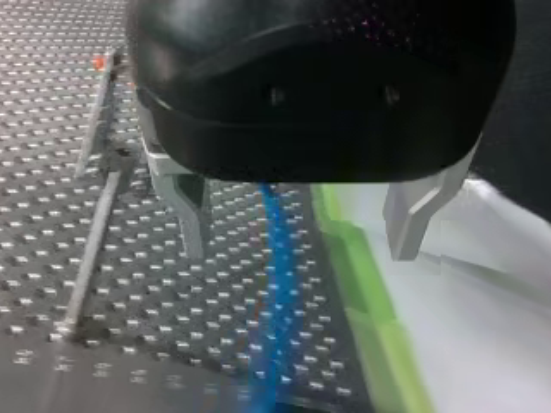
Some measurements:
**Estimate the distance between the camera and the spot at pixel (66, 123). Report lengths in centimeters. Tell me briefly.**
Roughly 44.2 cm from the viewpoint.

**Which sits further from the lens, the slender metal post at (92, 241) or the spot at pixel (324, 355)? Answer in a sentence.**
I'd go with the spot at pixel (324, 355).

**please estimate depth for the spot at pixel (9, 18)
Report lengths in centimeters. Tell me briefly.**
Maybe 54.5 cm.

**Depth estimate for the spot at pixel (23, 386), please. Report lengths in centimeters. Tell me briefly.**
Maybe 25.1 cm.

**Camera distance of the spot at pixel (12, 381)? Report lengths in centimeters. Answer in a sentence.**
I'd say 25.1 cm.

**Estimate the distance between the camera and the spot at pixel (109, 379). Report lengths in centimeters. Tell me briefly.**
Roughly 27.4 cm from the viewpoint.

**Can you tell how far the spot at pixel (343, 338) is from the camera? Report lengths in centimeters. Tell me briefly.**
37.7 cm.

